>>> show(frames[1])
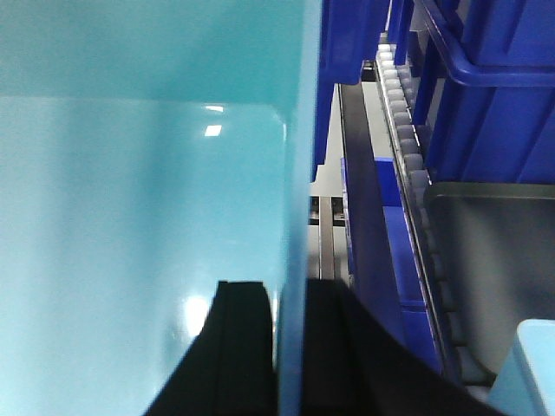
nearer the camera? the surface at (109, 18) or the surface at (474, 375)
the surface at (109, 18)
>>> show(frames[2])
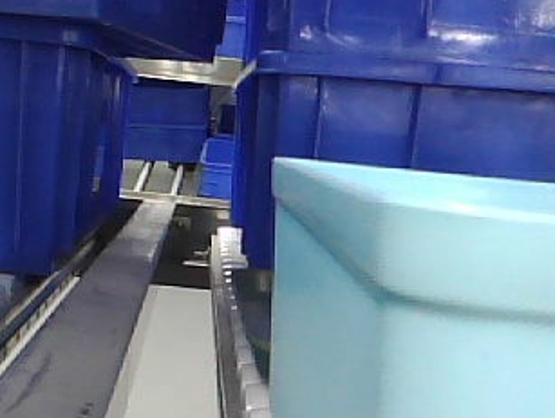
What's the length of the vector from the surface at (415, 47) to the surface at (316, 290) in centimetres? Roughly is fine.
about 32 cm
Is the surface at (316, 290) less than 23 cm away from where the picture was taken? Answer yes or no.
no
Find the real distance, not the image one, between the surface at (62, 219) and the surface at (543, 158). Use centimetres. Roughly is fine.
about 31 cm
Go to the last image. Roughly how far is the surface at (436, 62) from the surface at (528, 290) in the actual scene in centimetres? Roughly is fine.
about 42 cm
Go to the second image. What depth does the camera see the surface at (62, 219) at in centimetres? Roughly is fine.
about 58 cm
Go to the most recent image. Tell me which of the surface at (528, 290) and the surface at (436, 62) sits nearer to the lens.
the surface at (528, 290)
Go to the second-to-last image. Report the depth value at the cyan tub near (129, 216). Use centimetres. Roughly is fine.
about 20 cm
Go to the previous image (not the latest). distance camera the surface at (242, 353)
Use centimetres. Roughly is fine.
about 8 cm
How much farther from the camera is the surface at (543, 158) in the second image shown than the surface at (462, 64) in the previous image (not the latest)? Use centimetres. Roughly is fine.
16 cm
